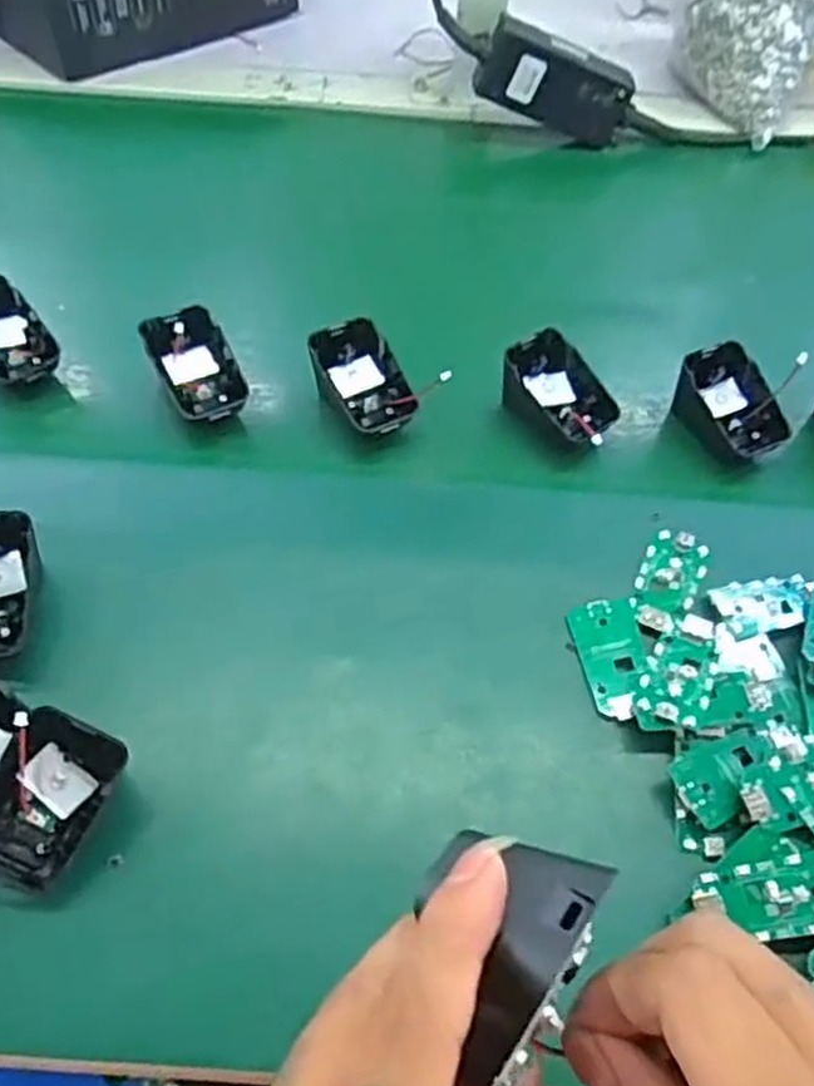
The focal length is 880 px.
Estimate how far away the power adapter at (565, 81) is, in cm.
66.9
